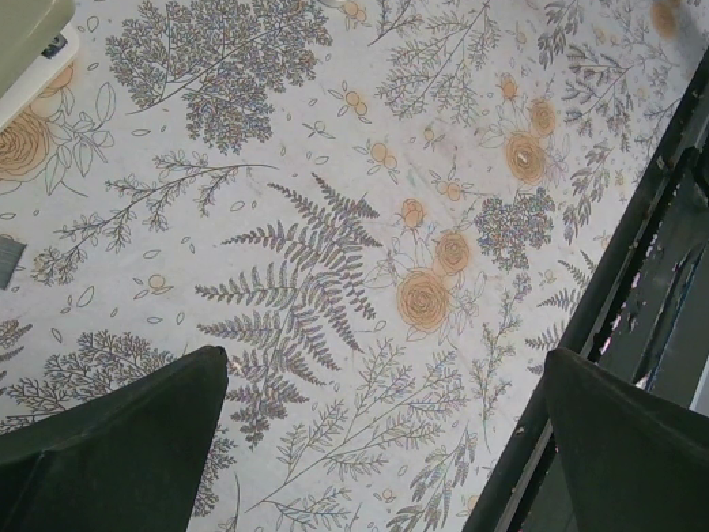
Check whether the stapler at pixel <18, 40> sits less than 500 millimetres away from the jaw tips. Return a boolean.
True
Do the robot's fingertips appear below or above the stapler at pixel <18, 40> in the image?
Below
